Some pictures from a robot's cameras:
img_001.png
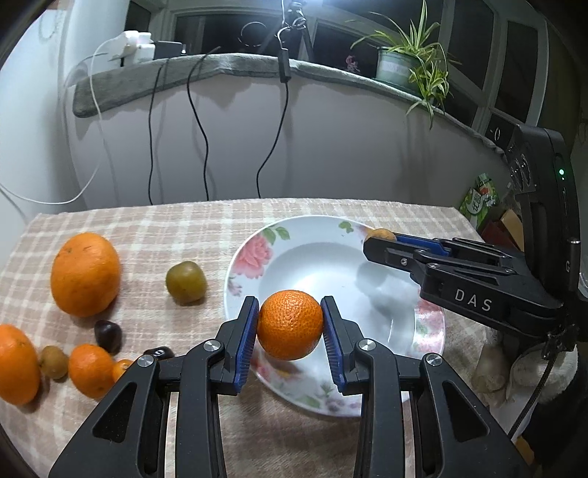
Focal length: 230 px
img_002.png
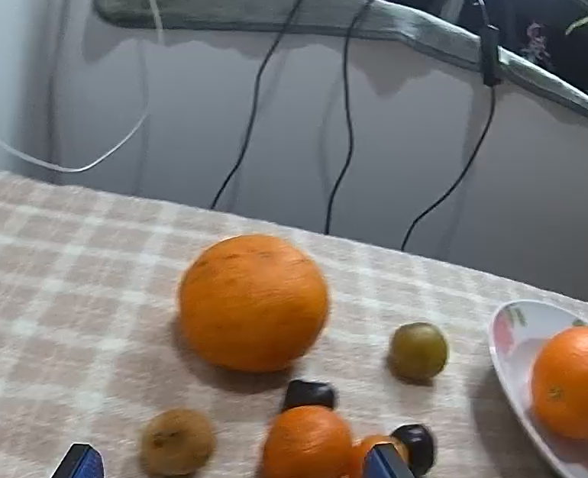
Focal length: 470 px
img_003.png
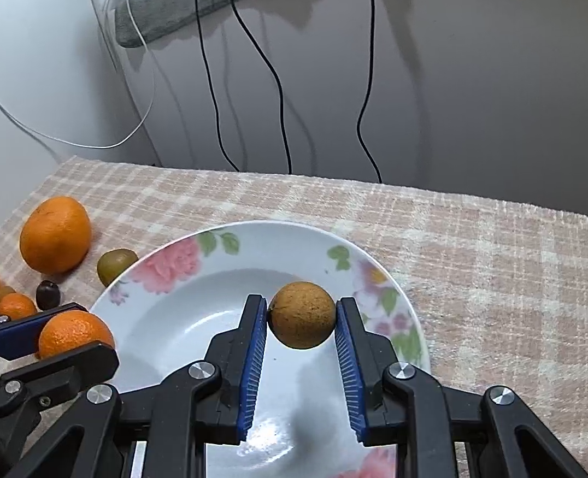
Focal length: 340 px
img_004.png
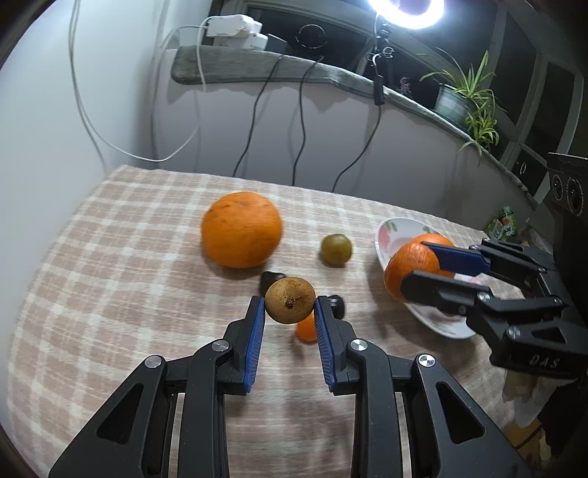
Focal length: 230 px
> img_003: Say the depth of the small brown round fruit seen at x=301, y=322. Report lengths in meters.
0.111 m.
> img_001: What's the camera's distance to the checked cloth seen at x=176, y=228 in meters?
0.225 m.
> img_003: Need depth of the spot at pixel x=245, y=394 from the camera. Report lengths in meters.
0.077 m.
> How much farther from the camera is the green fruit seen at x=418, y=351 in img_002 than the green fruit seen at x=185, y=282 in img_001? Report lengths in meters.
0.089 m.
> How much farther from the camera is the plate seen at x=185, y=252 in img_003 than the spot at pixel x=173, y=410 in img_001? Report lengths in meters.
0.092 m.
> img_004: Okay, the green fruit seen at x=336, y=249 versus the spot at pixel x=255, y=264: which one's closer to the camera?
The spot at pixel x=255, y=264.
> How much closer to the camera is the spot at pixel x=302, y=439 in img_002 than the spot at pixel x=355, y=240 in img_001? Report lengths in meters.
0.056 m.
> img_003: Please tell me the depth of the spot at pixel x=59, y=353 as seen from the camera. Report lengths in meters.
0.105 m.
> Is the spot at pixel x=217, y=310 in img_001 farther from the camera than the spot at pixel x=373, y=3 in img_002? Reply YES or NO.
NO.
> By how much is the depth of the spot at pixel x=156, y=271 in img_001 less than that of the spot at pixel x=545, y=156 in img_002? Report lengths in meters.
0.350 m.
